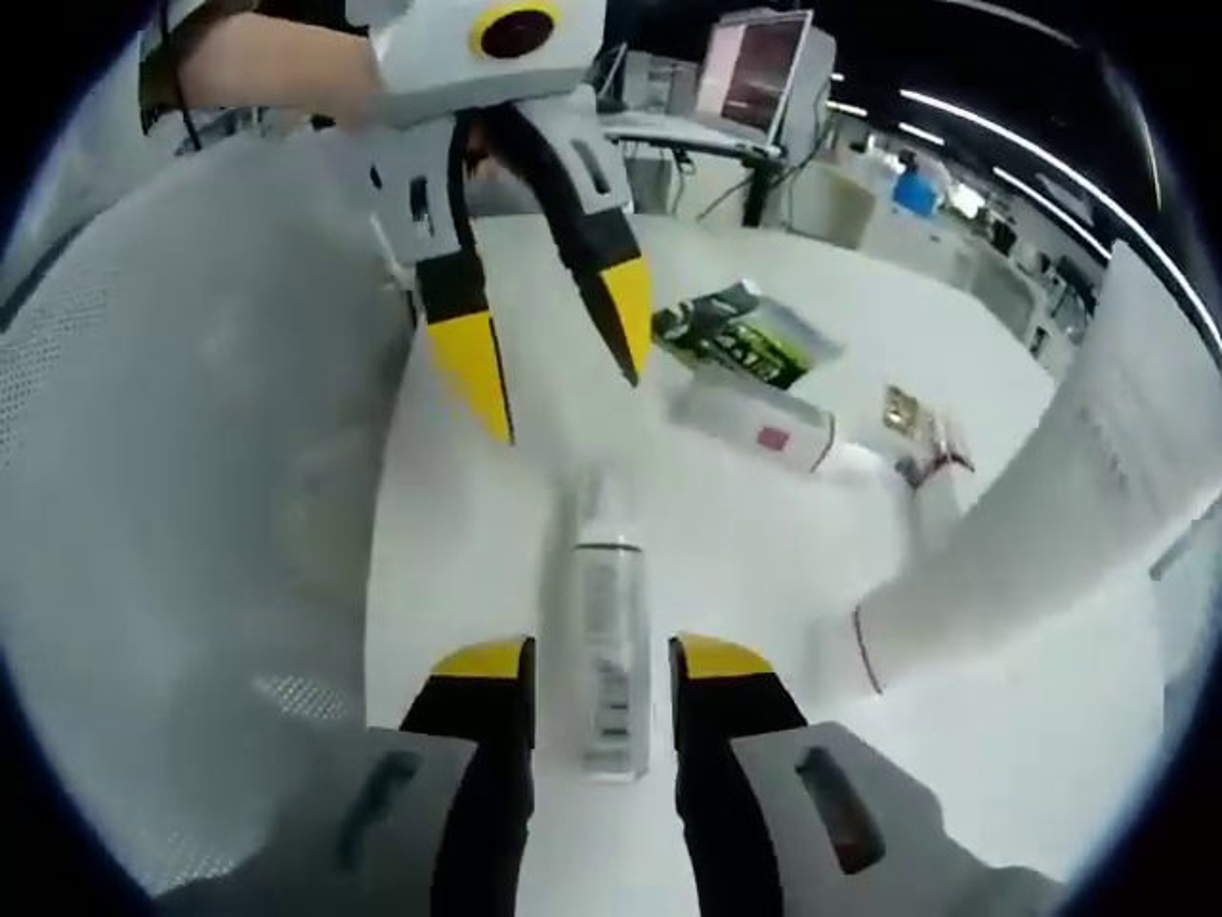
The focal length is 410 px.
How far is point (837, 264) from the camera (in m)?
0.47
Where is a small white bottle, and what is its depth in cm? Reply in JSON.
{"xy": [613, 696], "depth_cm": 11.3}
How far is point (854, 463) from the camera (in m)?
0.20
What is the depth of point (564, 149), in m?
0.12
